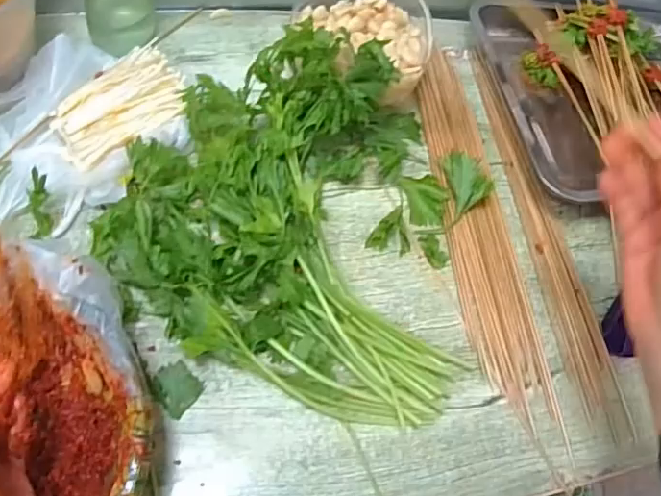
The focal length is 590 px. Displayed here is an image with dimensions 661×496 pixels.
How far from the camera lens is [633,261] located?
349mm

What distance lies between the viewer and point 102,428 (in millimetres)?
400

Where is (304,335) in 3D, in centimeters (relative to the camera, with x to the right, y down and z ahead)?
(-2.1, 6.8, 45.8)

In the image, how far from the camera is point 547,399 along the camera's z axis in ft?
1.536

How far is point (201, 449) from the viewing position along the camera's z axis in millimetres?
420

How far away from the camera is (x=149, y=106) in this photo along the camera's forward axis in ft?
1.681

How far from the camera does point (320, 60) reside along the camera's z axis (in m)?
0.503

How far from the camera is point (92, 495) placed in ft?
1.228

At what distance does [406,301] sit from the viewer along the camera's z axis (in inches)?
19.60

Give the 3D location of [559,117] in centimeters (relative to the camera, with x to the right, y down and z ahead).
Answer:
(28.9, -16.5, 69.8)

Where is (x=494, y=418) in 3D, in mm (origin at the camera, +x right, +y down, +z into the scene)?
(129, 141, 456)

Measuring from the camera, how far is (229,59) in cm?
59.2
